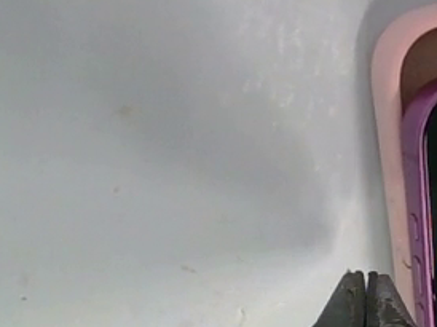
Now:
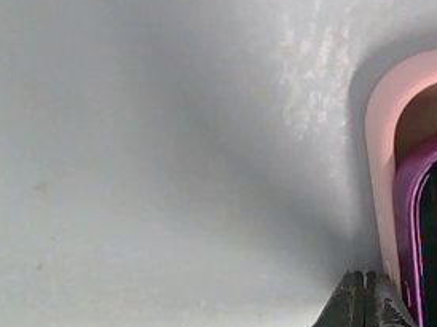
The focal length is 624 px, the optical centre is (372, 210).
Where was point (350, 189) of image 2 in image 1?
[375, 125]
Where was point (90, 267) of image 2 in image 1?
[159, 193]
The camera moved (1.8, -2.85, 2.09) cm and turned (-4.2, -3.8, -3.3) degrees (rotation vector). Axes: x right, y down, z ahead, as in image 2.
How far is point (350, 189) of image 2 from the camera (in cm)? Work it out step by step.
Match in image 1: (375, 125)
Lens distortion: small
With the camera's turn undone = (375, 125) rotated by (4.2, 3.8, 3.3) degrees = (423, 79)
Shift in y = 79 - 189 = -110 px
Pixels from centre = 79 - 210 = -131 px
Depth = (focal length × move down - pixels from centre × move ahead) / shift = (624 × (-2.85) - (-131) × 2.09) / (-110) = (-1778.4 - (-273.79)) / (-110) = -1504.61 / (-110) = 13.7 cm
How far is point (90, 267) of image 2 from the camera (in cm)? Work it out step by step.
Match in image 1: (159, 193)
Lens distortion: small
With the camera's turn undone = (159, 193) rotated by (4.2, 3.8, 3.3) degrees = (206, 137)
Shift in y = 137 - 267 = -130 px
Pixels from centre = 137 - 210 = -73 px
Depth = (focal length × move down - pixels from centre × move ahead) / shift = (624 × (-2.85) - (-73) × 2.09) / (-130) = (-1778.4 - (-152.57)) / (-130) = -1625.83 / (-130) = 12.5 cm
